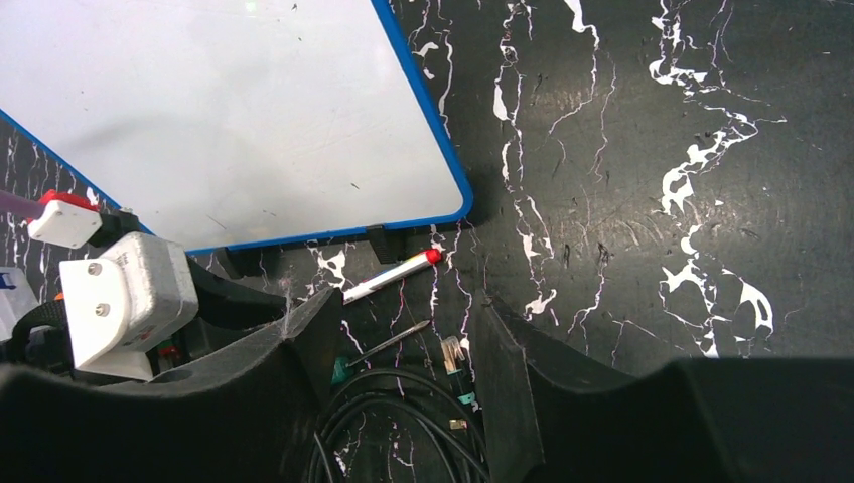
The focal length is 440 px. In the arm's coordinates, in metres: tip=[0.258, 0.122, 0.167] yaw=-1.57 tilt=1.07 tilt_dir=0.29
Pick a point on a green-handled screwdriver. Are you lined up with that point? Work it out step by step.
Green-handled screwdriver: at (384, 346)
Spot straight below the gripper: (522, 298)
Error right in the image ≈ -0.101 m
Error up in the image ≈ -0.034 m
Image right, in the arm's axes = (cos(yaw), sin(yaw)) = (cos(-1.57), sin(-1.57)) = (0.001, -1.000)
Image up, in the arm's axes = (-sin(yaw), cos(yaw)) = (1.000, 0.001)
Move = error right × image right + error up × image up = -0.101 × (0.001, -1.000) + (-0.034) × (1.000, 0.001) = (-0.034, 0.101) m
Target = tip + move = (0.258, 0.122) + (-0.034, 0.101) = (0.224, 0.223) m
Length of the move = √((-0.034)² + 0.101²) = 0.107 m
Lined up (within 0.02 m)? 0.107 ≥ 0.02, so no
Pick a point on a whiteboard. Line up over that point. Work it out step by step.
Whiteboard: at (239, 113)
Spot straight below the gripper: (522, 298)
Error right in the image ≈ -0.131 m
Error up in the image ≈ 0.108 m
Image right, in the arm's axes = (cos(yaw), sin(yaw)) = (cos(-1.57), sin(-1.57)) = (0.001, -1.000)
Image up, in the arm's axes = (-sin(yaw), cos(yaw)) = (1.000, 0.001)
Move = error right × image right + error up × image up = -0.131 × (0.001, -1.000) + 0.108 × (1.000, 0.001) = (0.108, 0.131) m
Target = tip + move = (0.258, 0.122) + (0.108, 0.131) = (0.366, 0.253) m
Length of the move = √(0.108² + 0.131²) = 0.170 m
Lined up before the move (within 0.02 m)? 0.170 ≥ 0.02, so no
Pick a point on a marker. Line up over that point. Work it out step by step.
Marker: at (428, 257)
Spot straight below the gripper: (522, 298)
Error right in the image ≈ -0.062 m
Error up in the image ≈ 0.029 m
Image right, in the arm's axes = (cos(yaw), sin(yaw)) = (cos(-1.57), sin(-1.57)) = (0.001, -1.000)
Image up, in the arm's axes = (-sin(yaw), cos(yaw)) = (1.000, 0.001)
Move = error right × image right + error up × image up = -0.062 × (0.001, -1.000) + 0.029 × (1.000, 0.001) = (0.029, 0.062) m
Target = tip + move = (0.258, 0.122) + (0.029, 0.062) = (0.287, 0.184) m
Length of the move = √(0.029² + 0.062²) = 0.068 m
Lined up before the move (within 0.02 m)? 0.068 ≥ 0.02, so no
